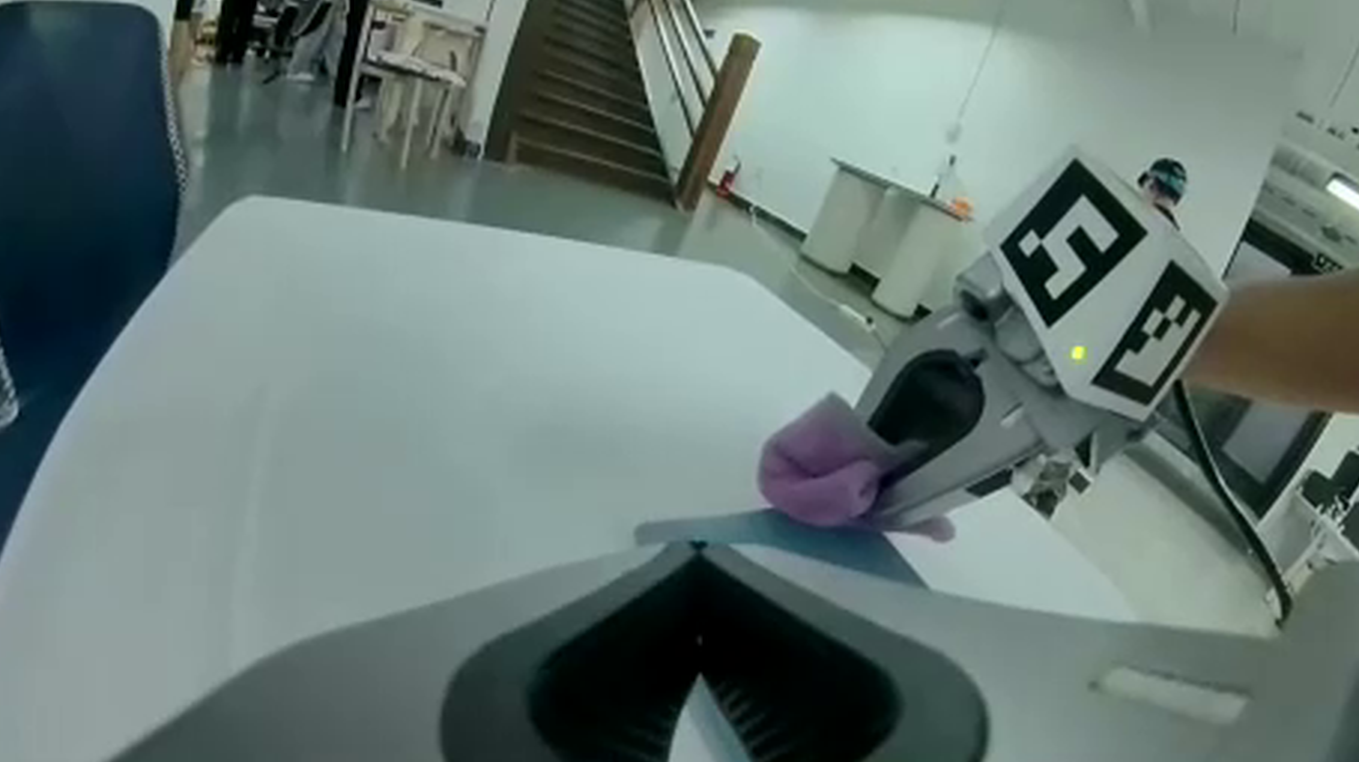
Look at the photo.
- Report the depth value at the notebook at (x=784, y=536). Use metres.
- Approximately 0.22 m.
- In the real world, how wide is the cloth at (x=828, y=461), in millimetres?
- Approximately 60 mm.
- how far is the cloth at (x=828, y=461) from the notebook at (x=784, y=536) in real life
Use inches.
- Approximately 2 in.
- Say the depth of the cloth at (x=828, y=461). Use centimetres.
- Approximately 21 cm.
